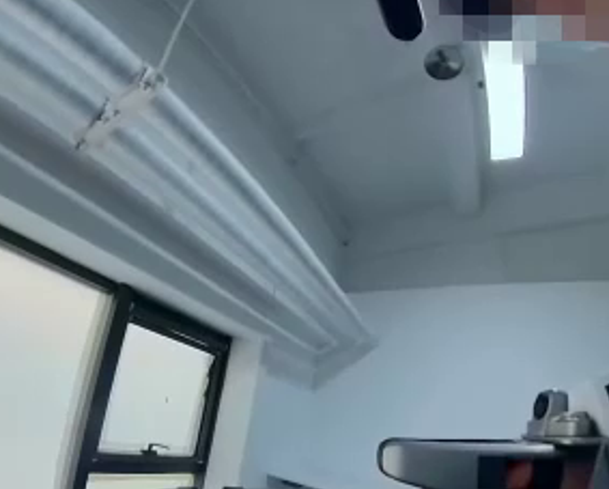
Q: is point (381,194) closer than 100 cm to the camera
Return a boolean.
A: False
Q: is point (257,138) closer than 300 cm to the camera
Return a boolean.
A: True
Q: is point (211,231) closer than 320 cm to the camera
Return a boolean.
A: True
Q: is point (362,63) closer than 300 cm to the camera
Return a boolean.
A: True
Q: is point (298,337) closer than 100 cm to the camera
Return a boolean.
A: False
